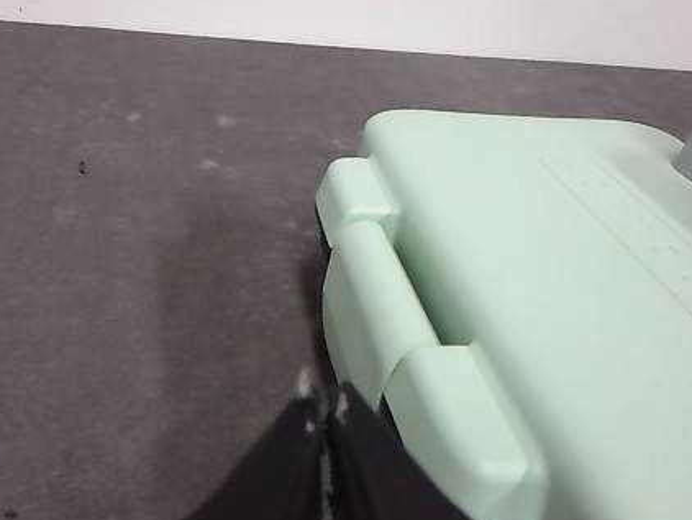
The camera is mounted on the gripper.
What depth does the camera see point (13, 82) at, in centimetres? 52.2 centimeters
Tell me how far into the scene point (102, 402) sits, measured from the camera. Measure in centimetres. 28.5 centimeters
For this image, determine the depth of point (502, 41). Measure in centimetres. 75.6 centimeters
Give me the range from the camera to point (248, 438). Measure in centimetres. 28.1 centimeters
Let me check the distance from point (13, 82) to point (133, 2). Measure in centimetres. 17.0 centimeters
